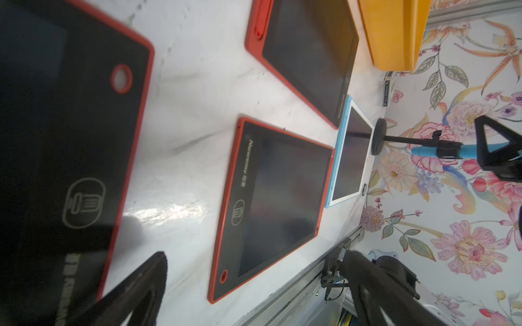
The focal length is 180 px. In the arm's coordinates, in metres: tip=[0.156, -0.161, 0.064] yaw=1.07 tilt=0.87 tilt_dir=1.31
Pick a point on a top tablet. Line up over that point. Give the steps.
Top tablet: at (301, 34)
Going straight down, the gripper lands at: (200, 219)
Offset right in the picture ~ 0.119 m
Offset up in the picture ~ 0.132 m
Picture right, in the arm's axes = (cos(yaw), sin(yaw)) = (cos(1.07), sin(1.07)) = (0.480, 0.877)
Picture up, in the arm's axes = (-sin(yaw), cos(yaw)) = (-0.877, 0.480)
Move = offset right * picture right + offset up * picture up = 0.119 * (0.480, 0.877) + 0.132 * (-0.877, 0.480) = (-0.059, 0.168) m
New position = tip + move = (0.156, -0.161) + (-0.059, 0.168) = (0.097, 0.007) m
Length of the move = sqrt((-0.059)**2 + 0.168**2) = 0.178 m
Lined up before moving (within 0.02 m)? 0.178 >= 0.02, so no
